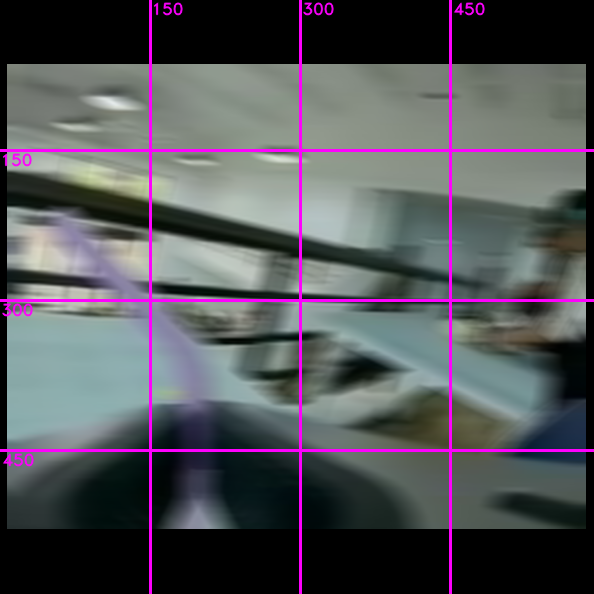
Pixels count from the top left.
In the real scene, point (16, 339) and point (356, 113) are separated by 6.18 m, point to point.
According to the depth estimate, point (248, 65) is 4.21 m from the camera.
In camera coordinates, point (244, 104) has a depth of 5.59 m.
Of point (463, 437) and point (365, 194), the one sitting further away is point (365, 194).
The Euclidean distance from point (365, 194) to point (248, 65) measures 2.78 m.
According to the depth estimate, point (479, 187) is 4.52 m from the camera.
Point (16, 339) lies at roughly 0.41 m from the camera.
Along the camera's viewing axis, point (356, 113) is 5.43 m out.
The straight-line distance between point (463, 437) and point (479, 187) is 3.55 m.
